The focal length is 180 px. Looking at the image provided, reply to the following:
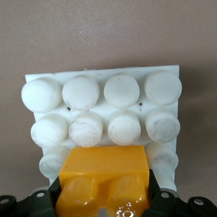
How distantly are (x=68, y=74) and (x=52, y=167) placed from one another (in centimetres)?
8.1

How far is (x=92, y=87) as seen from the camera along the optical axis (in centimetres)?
13.9

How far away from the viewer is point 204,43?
0.140 meters

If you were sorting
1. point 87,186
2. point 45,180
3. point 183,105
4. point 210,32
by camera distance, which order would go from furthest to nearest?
point 45,180 > point 183,105 > point 210,32 > point 87,186

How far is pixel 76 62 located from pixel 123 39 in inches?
1.72

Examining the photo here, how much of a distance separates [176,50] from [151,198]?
117mm

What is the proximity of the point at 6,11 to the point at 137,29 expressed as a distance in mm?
104

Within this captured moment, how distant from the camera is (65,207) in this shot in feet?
0.339

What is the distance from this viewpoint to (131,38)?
143 millimetres

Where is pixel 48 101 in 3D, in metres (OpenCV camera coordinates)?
(-0.047, -0.006, 0.140)

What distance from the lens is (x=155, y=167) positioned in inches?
5.89

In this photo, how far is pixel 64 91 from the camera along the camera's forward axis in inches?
5.48

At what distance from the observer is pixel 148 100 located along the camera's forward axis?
5.84 inches

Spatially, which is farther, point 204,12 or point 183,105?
point 183,105

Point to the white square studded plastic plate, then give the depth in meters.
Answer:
(103, 97), 0.150 meters

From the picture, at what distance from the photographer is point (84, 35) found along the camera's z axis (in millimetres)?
144

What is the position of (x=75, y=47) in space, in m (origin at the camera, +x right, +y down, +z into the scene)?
(-0.028, -0.051, 0.148)
